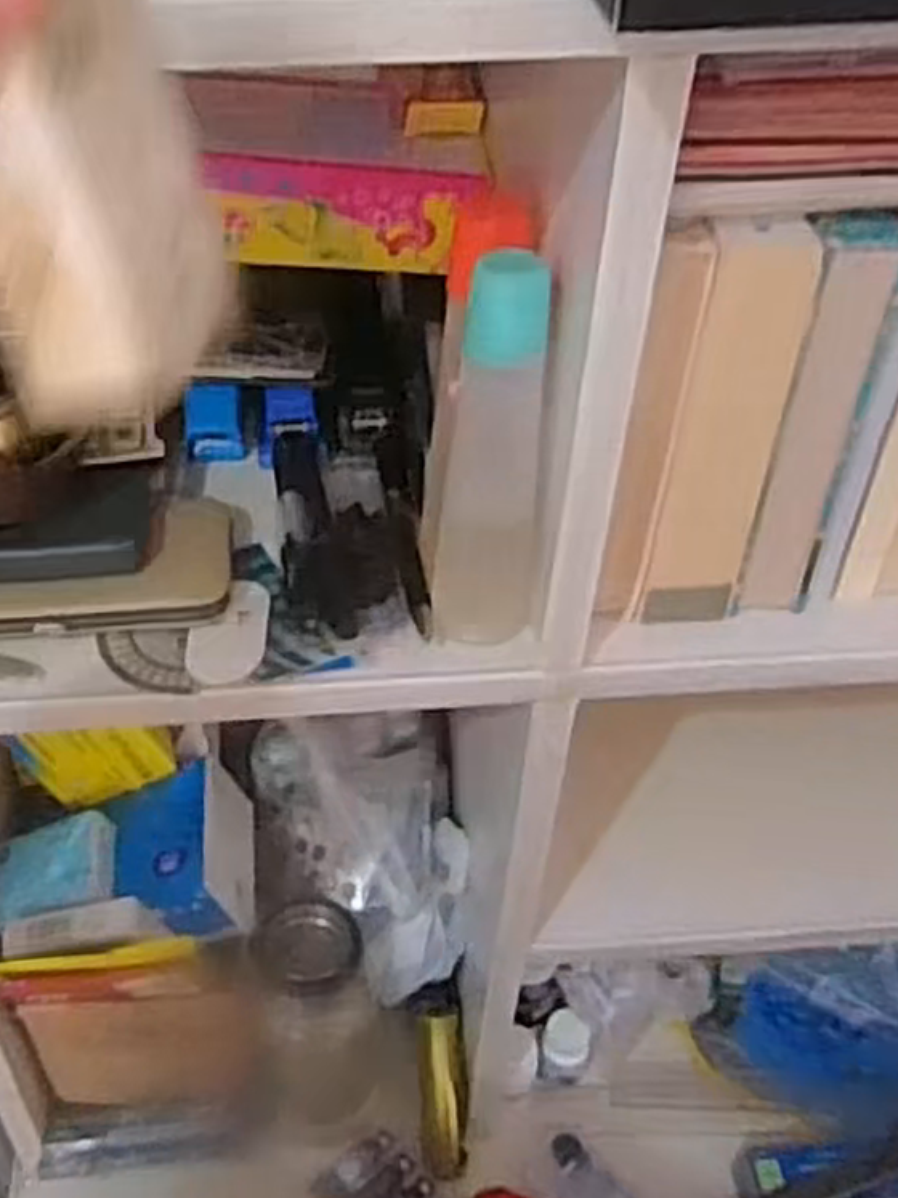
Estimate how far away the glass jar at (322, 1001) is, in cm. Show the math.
Opposite edges: (306, 900), (331, 1130)
True size ≈ 15.0 cm
Apparent size = √((331 - 306)² + (1130 - 900)²) = 231 px
Focal length ≈ 1200 px
Distance from the camera = focal length · true size / apparent size = 1200 · 15.0 / 231 = 77.9 cm
